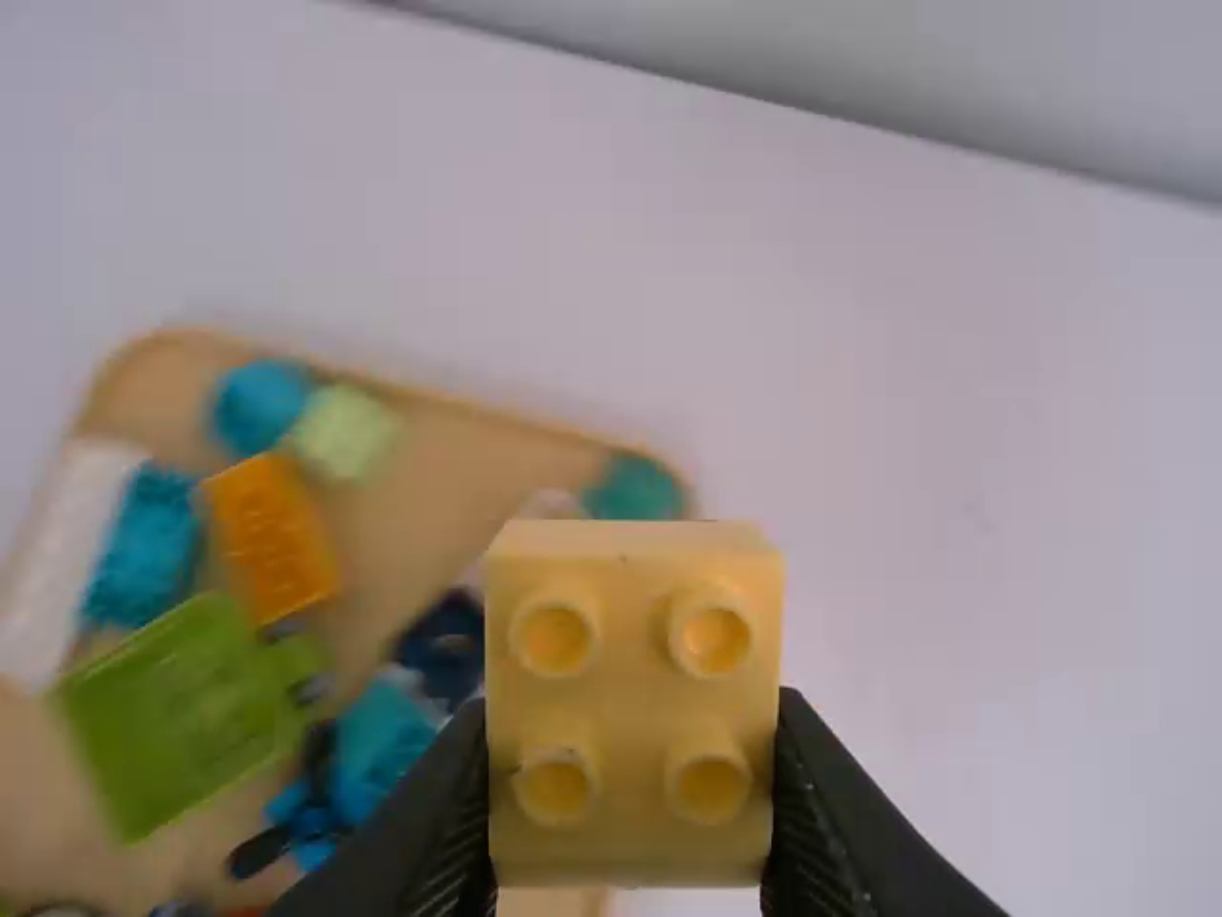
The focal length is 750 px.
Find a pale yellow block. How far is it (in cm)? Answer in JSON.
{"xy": [634, 631], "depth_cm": 8.1}
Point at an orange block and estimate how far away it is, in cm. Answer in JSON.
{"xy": [273, 543], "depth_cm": 29.1}
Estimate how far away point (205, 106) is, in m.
0.365
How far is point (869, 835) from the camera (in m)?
0.060
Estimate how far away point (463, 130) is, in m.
0.365
